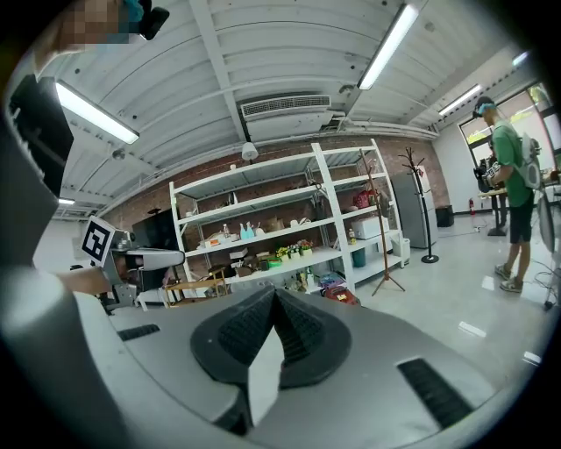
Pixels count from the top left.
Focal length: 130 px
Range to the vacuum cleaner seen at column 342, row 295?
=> Around 3.0 feet.
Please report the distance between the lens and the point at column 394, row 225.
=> Around 6.9 feet.
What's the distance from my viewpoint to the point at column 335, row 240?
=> Around 7.0 feet.
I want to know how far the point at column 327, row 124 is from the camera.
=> Around 6.7 feet.
